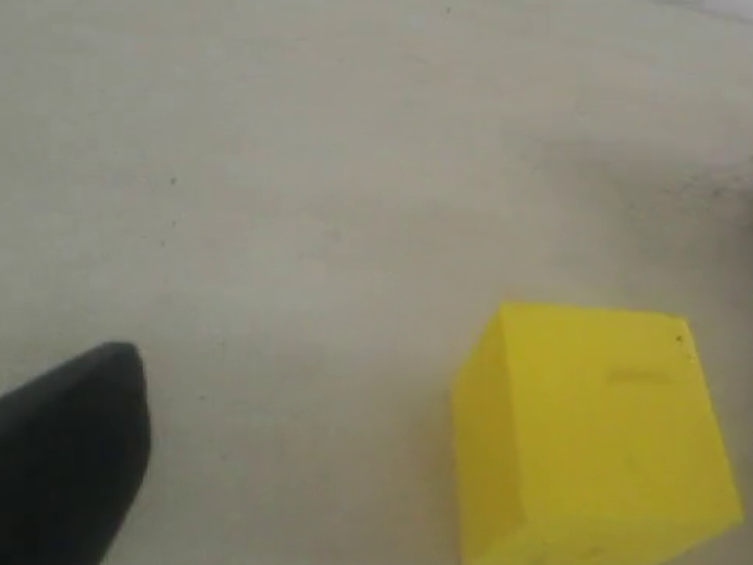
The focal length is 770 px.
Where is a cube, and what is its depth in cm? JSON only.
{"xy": [592, 459], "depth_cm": 19.8}
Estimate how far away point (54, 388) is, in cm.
9.5
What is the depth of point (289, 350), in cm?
26.3
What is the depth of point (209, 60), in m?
0.339
